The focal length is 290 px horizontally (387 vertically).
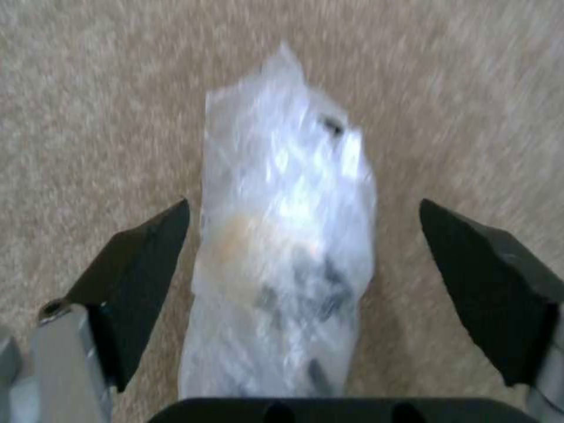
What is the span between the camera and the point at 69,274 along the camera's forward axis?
0.25m

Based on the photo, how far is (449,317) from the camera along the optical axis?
246 millimetres

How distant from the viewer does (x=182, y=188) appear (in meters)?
0.28

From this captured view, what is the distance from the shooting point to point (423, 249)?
263mm

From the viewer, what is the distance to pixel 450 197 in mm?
278

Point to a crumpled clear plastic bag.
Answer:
[288,246]

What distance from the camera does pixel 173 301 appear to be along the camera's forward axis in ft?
0.81
